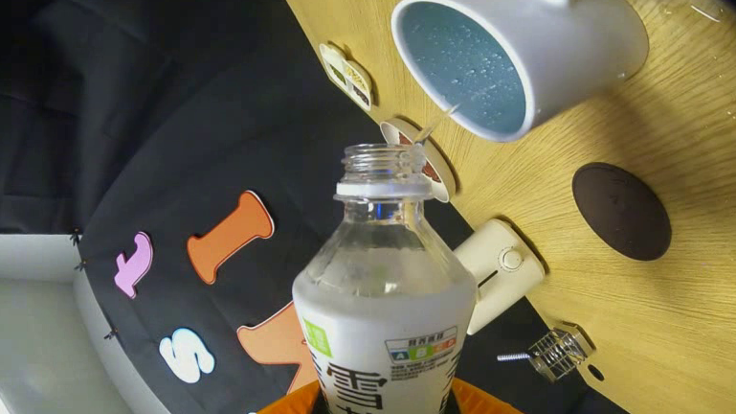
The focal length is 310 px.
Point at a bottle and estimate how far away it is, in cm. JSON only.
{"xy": [384, 346], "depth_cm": 8.5}
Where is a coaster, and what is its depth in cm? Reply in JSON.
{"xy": [620, 211], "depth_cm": 20.0}
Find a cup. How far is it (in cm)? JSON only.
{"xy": [523, 48], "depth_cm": 7.4}
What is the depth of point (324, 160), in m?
0.758
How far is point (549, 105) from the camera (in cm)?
9.4
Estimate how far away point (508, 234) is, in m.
0.417
